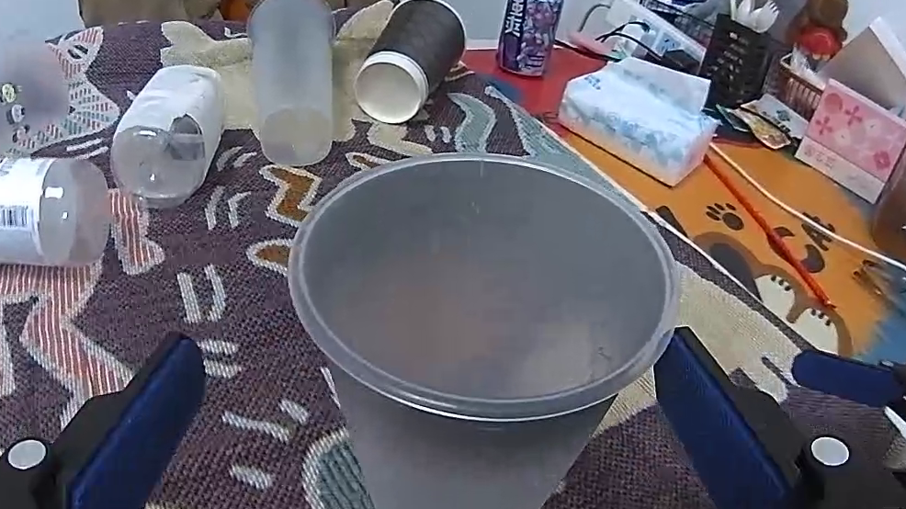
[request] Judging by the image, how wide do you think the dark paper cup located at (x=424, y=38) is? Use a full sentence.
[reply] The real-world width of the dark paper cup located at (x=424, y=38) is close to 0.07 meters.
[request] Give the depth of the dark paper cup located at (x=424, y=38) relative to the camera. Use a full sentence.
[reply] The z-distance from the camera to the dark paper cup located at (x=424, y=38) is 0.51 meters.
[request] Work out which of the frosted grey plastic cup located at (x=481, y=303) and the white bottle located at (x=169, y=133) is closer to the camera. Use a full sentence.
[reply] Of the white bottle located at (x=169, y=133) and the frosted grey plastic cup located at (x=481, y=303), the one nearer the lens is the frosted grey plastic cup.
